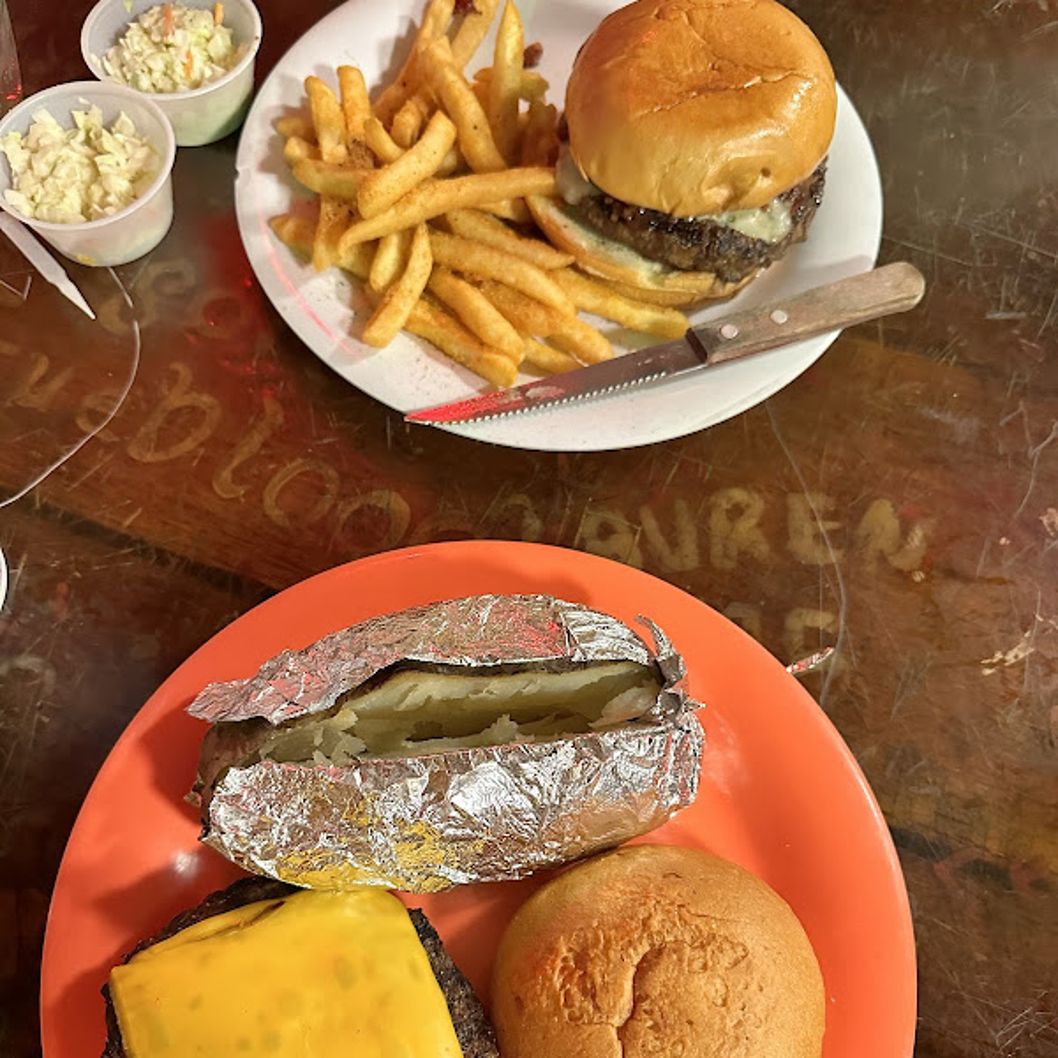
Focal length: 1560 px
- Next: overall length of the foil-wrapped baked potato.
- I make the foil-wrapped baked potato about 15.9 cm.
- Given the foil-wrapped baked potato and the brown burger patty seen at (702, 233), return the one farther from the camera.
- It's the brown burger patty.
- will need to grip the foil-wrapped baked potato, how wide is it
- About 8.6 cm.
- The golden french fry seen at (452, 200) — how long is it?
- 8.2 cm.
